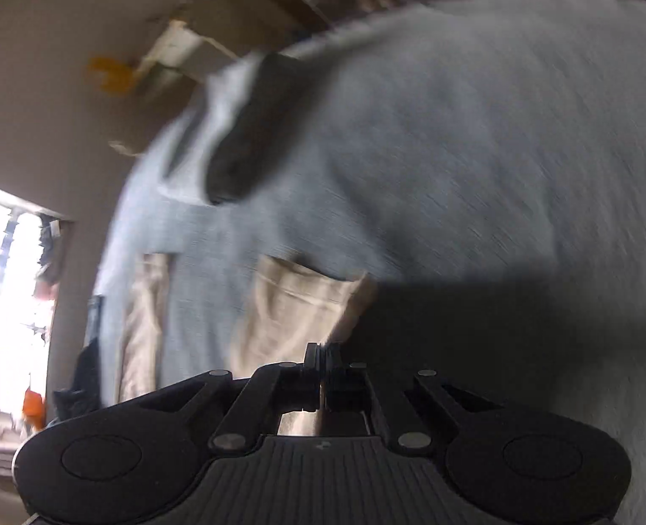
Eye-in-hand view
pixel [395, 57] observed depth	0.294 m
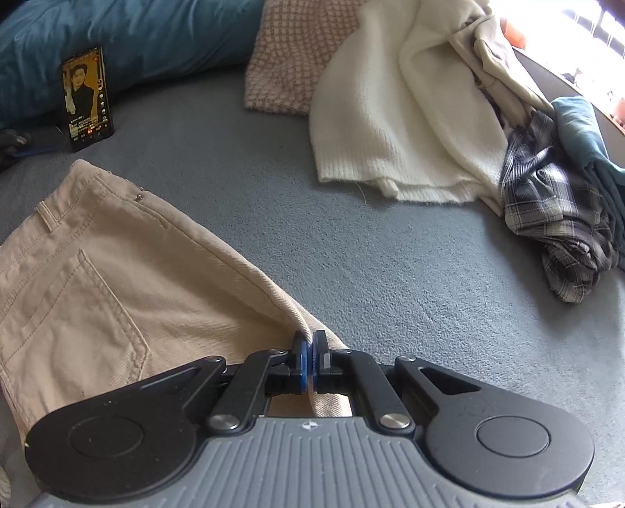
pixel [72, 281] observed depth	0.159 m
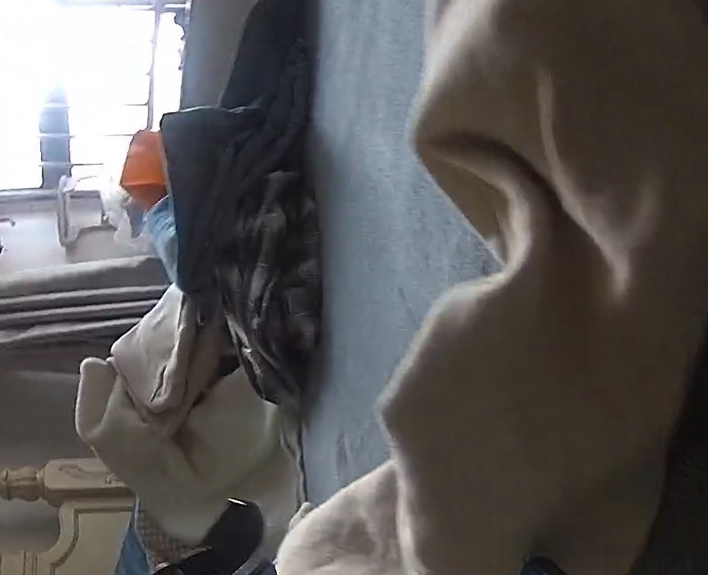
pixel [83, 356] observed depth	1.821 m
